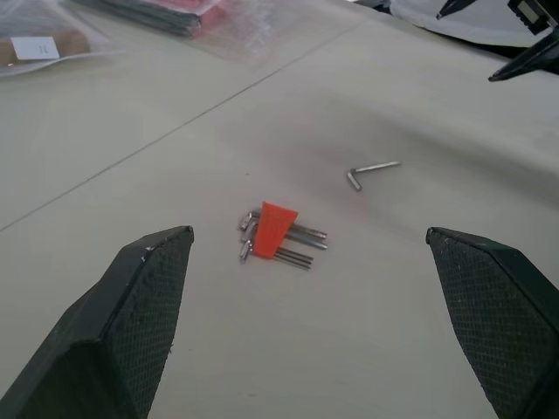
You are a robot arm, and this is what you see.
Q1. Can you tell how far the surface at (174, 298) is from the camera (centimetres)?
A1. Approximately 9 cm.

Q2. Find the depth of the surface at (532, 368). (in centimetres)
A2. About 6 cm.

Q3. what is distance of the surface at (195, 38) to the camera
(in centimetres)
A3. It's 49 cm away.

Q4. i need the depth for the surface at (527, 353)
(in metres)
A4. It's about 0.06 m away.

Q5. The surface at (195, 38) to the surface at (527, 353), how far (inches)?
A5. It's about 21 in.

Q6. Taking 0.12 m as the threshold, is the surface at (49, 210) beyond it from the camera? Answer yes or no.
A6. Yes.

